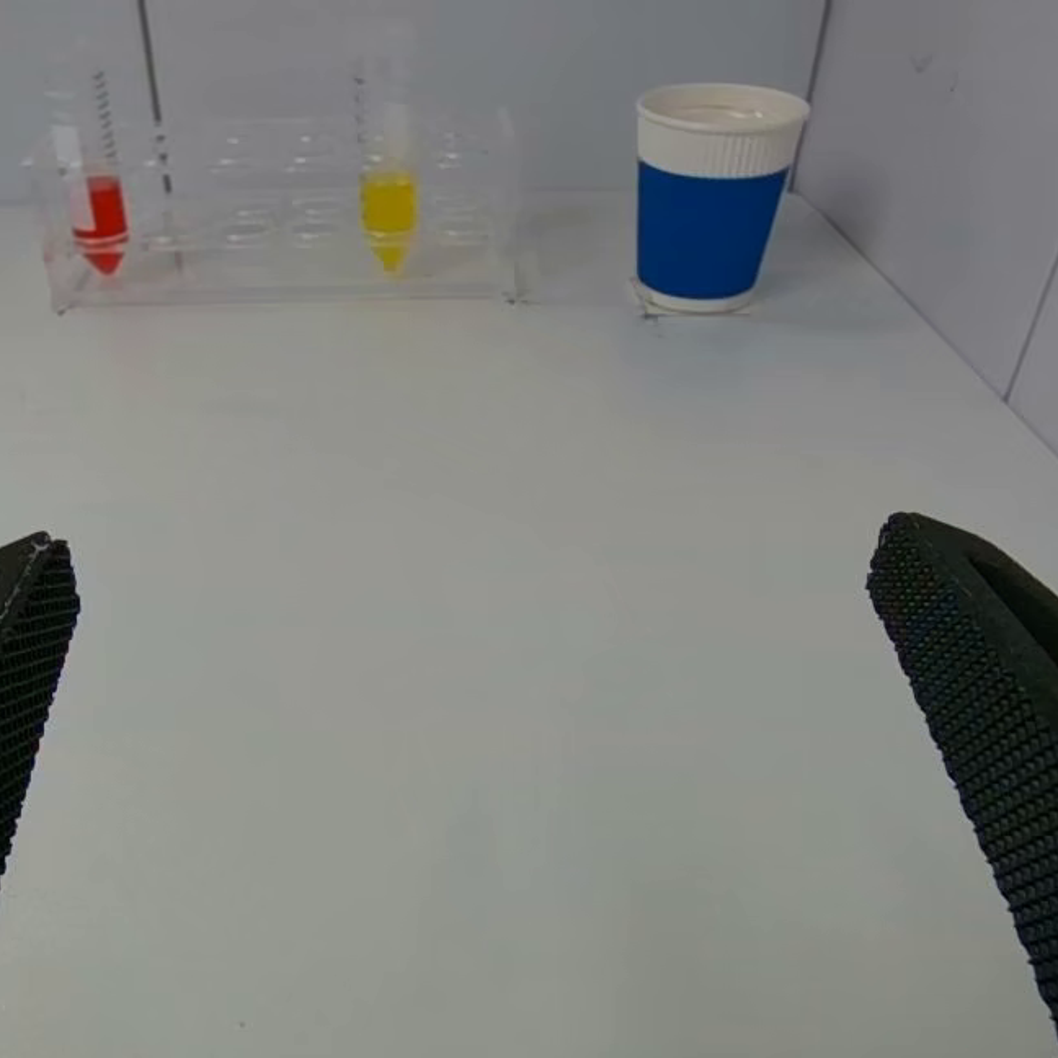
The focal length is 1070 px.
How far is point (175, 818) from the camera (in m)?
0.280
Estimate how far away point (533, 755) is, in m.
0.296
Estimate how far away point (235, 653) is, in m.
0.332
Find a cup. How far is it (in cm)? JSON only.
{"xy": [720, 128], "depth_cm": 46.0}
